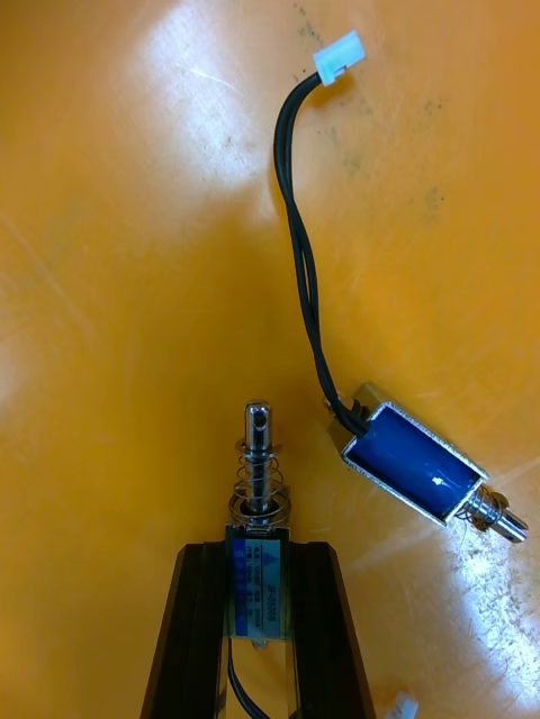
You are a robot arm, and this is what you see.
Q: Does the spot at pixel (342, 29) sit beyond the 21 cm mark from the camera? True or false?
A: false
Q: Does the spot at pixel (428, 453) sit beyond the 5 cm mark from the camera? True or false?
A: true
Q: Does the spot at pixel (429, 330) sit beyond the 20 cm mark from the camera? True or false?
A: false
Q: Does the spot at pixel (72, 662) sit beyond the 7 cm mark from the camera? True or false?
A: true
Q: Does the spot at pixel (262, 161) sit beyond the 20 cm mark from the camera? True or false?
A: false
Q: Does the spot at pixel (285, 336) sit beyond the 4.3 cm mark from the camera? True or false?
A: true
